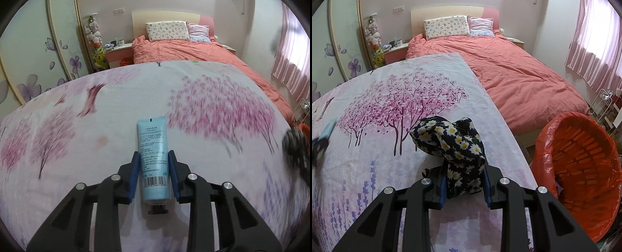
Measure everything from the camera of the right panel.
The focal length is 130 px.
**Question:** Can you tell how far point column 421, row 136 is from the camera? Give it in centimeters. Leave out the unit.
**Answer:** 9.2

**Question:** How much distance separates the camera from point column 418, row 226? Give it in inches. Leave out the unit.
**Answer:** 1.6

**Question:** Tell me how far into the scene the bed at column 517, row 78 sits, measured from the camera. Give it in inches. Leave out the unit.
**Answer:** 29.5

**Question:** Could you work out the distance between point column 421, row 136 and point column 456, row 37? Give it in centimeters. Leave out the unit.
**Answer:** 182.2

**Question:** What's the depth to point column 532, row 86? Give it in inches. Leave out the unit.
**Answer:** 27.2

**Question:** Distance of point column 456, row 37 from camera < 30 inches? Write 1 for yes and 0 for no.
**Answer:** 0

